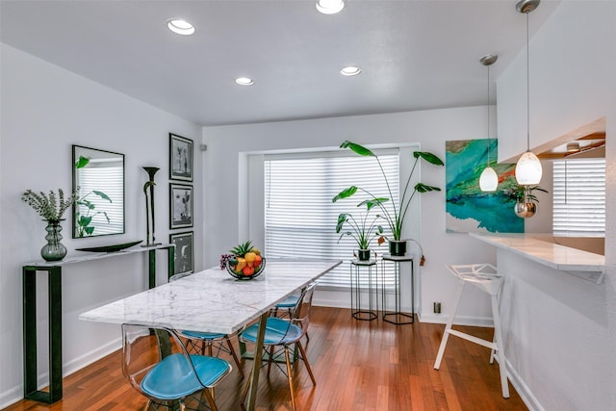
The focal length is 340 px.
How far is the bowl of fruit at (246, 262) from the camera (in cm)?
248.6
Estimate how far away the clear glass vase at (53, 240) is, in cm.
253.1
